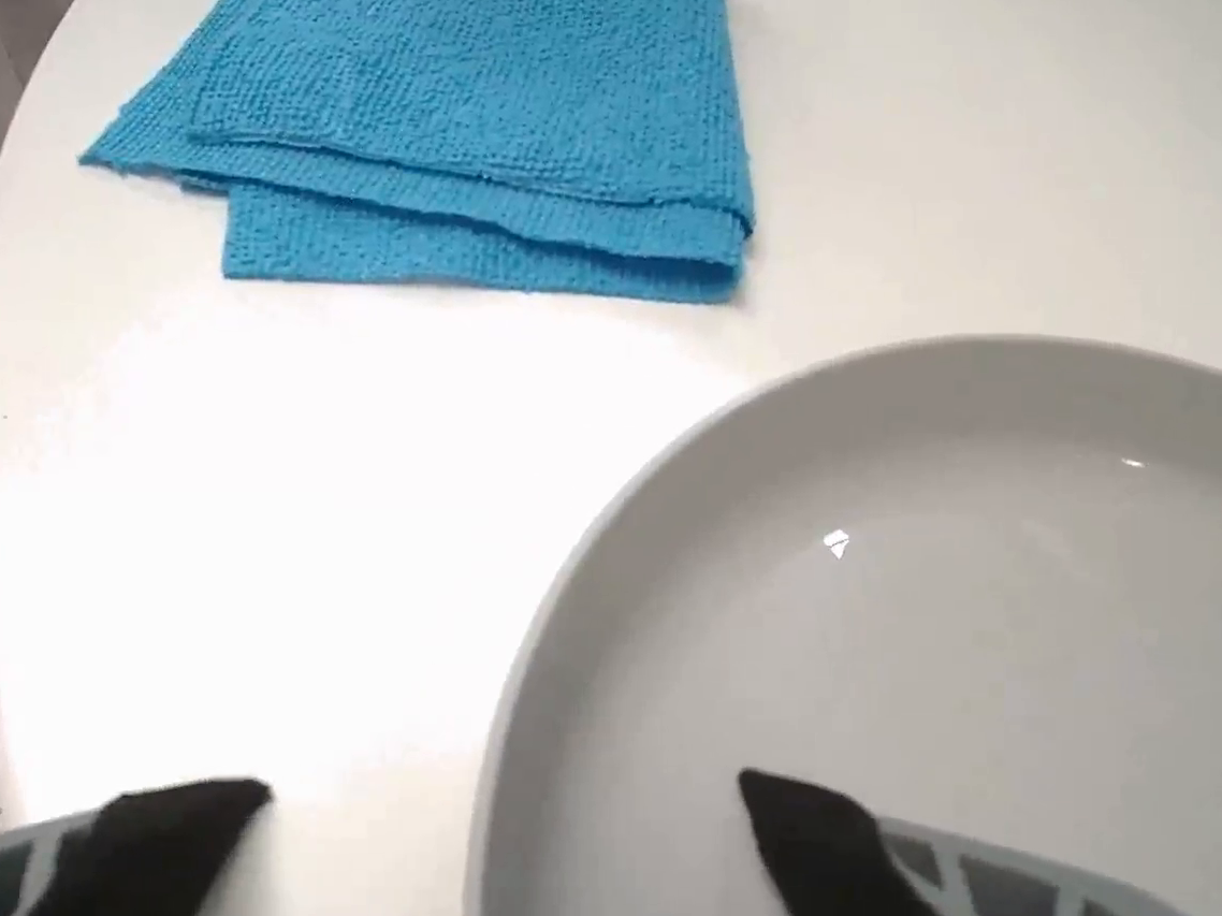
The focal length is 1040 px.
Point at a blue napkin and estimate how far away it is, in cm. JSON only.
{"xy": [456, 90], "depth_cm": 22.1}
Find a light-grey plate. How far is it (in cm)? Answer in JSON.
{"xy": [1137, 610], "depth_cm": 15.2}
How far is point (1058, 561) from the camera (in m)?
0.16
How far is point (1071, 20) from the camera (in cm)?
29.8
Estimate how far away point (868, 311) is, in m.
0.20
